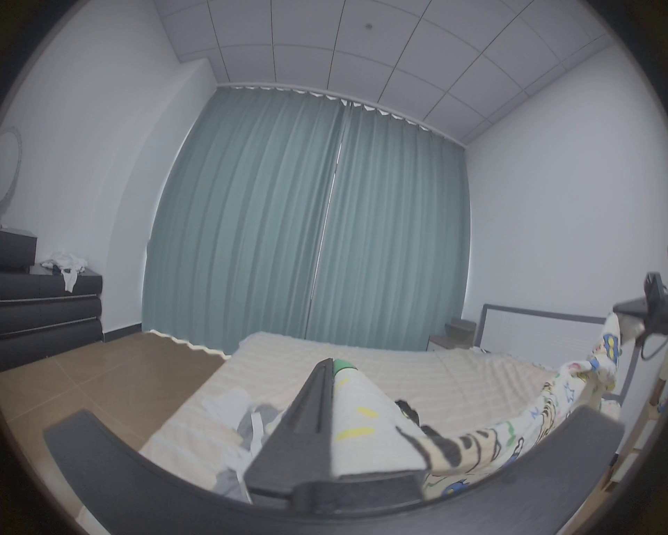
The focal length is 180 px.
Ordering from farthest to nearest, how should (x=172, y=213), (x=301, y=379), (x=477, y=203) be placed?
(x=477, y=203), (x=172, y=213), (x=301, y=379)

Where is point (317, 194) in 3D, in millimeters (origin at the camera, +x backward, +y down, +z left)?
(-1532, -643, 144)

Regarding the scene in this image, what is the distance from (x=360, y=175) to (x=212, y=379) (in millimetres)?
1839

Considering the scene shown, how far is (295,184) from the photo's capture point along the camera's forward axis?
1512 millimetres

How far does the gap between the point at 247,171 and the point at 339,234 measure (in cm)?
105.2

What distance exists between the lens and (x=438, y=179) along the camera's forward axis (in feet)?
5.755

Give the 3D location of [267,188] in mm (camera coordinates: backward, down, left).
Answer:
(-1479, -699, 586)

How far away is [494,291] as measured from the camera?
4.460 ft

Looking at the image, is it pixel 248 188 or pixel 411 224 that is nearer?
pixel 248 188

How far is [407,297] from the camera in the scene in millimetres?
1642

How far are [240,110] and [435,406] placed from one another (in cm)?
285.1

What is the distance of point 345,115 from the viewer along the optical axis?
1614 millimetres

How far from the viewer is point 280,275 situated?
1472 mm

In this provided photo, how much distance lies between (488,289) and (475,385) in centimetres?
112.5

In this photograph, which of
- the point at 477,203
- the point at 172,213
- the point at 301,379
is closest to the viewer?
the point at 301,379

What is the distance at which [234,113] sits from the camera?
1438mm

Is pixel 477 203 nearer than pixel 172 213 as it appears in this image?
No

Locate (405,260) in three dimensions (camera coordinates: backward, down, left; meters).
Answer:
(-1.651, -0.064, -0.691)

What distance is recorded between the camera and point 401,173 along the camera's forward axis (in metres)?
1.682

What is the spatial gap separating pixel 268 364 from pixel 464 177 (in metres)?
2.764

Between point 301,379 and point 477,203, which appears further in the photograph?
point 477,203

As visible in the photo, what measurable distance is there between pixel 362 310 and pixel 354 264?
418 millimetres

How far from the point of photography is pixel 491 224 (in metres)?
1.484
